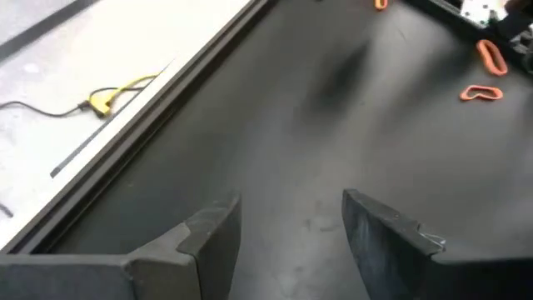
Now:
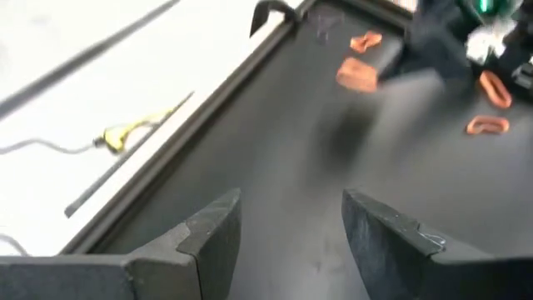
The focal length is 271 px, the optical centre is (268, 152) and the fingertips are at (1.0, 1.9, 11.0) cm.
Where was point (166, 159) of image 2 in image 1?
[145, 126]
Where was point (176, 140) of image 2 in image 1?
[155, 107]
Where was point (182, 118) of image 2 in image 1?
[161, 84]
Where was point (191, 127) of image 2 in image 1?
[171, 94]
